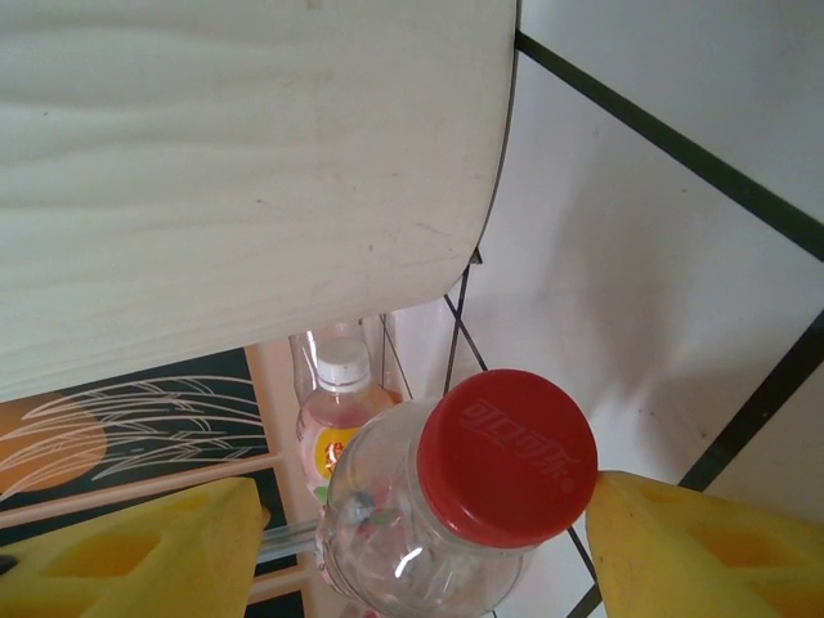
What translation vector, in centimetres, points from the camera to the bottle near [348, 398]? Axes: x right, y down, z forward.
[-3.6, 4.8, 29.0]

